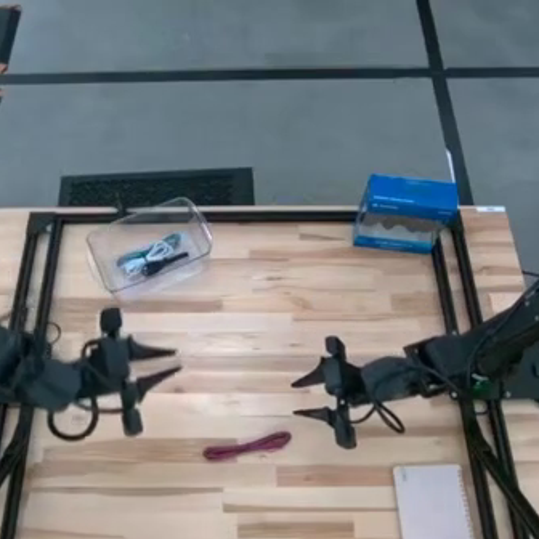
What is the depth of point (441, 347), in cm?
76.8
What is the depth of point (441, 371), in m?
0.763
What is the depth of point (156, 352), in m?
0.749
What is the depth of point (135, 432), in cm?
68.4
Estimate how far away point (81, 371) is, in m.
0.693
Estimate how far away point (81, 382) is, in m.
0.688
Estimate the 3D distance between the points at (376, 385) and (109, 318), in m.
0.392
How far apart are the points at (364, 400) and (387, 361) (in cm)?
10.9
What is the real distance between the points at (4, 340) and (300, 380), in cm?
47.5
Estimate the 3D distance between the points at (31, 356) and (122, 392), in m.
0.133
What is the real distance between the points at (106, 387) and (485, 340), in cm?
53.6
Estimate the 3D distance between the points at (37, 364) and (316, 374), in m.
0.457
